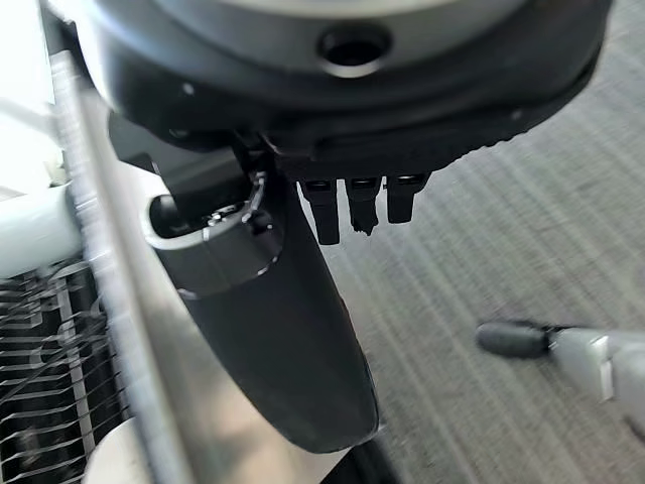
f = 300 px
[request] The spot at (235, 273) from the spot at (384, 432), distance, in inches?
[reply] Approx. 26.4in.
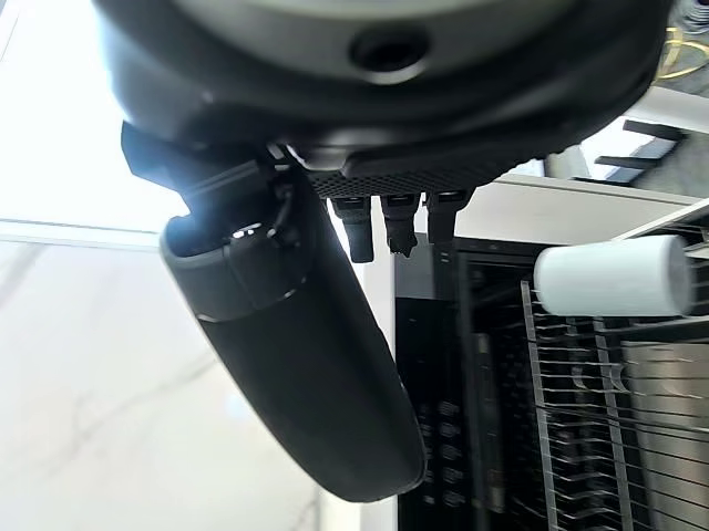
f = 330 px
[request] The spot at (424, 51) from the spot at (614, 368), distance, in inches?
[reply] Approx. 19.6in.
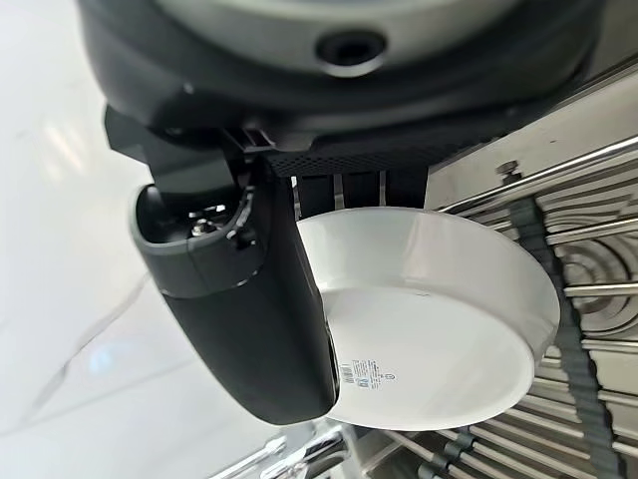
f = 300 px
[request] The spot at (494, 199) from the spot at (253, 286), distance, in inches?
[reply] Approx. 7.8in.
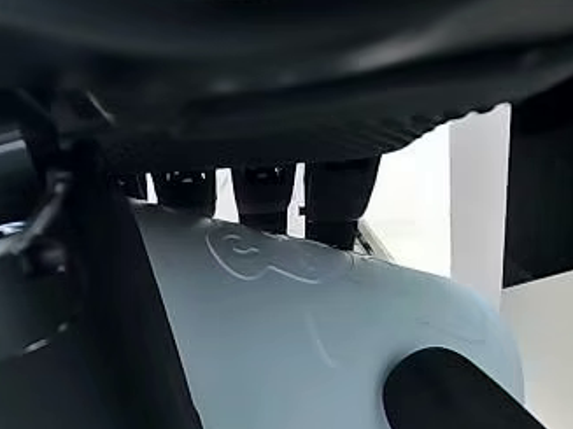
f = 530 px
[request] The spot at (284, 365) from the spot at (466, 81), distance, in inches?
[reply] Approx. 2.4in.
